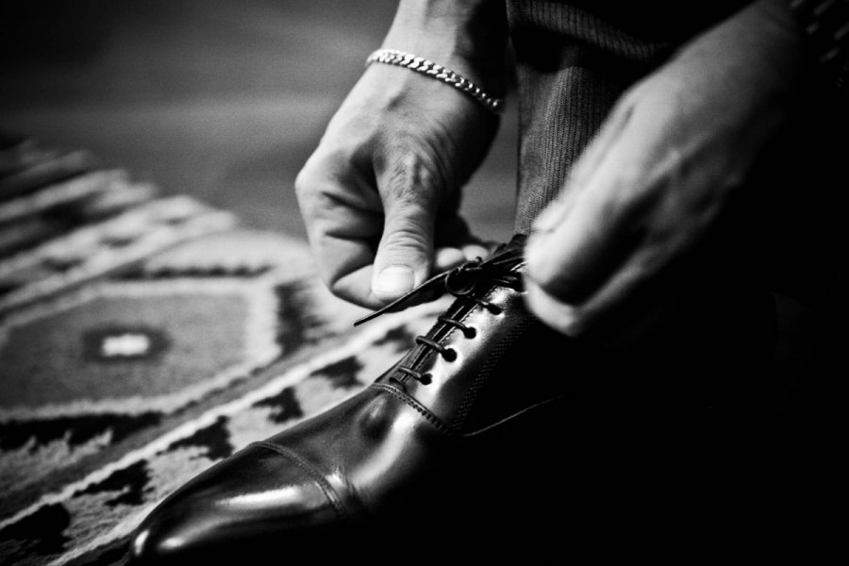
Looking through the camera, the silver chain bracelet @ column 435, row 74 is about 37 centimetres away.
The overall length of the silver chain bracelet @ column 435, row 74 works out to 7 centimetres.
